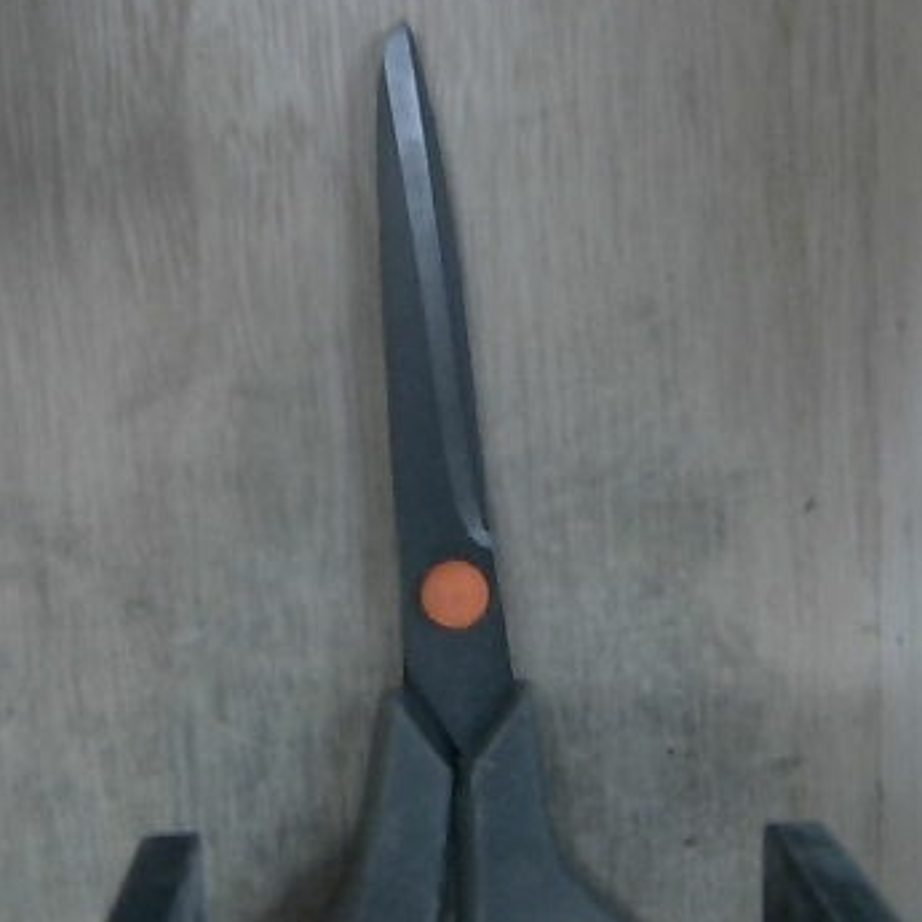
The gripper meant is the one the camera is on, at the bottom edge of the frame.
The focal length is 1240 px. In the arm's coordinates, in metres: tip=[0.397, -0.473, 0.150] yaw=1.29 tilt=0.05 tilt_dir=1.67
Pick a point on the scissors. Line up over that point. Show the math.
Scissors: pixel (463, 875)
Spot straight below the gripper: (462, 814)
Offset right in the picture ~ 0.001 m
Offset up in the picture ~ -0.009 m
Picture right, in the arm's axes = (cos(yaw), sin(yaw)) = (cos(1.29), sin(1.29)) = (0.277, 0.961)
Picture up, in the arm's axes = (-sin(yaw), cos(yaw)) = (-0.961, 0.277)
Move = offset right * picture right + offset up * picture up = 0.001 * (0.277, 0.961) + (-0.009) * (-0.961, 0.277) = (0.009, -0.002) m
New position = tip + move = (0.397, -0.473) + (0.009, -0.002) = (0.406, -0.475) m
Length of the move = sqrt(0.009**2 + (-0.002)**2) = 0.009 m
Lined up before the move (within 0.02 m)? 0.009 < 0.02, so yes
